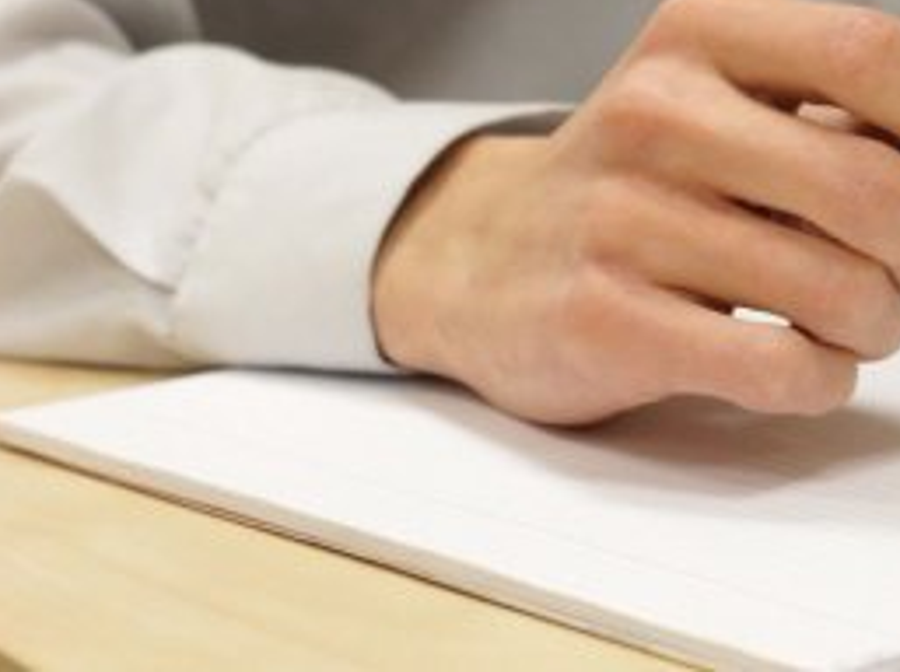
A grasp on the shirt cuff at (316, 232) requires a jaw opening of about 6.4 centimeters.
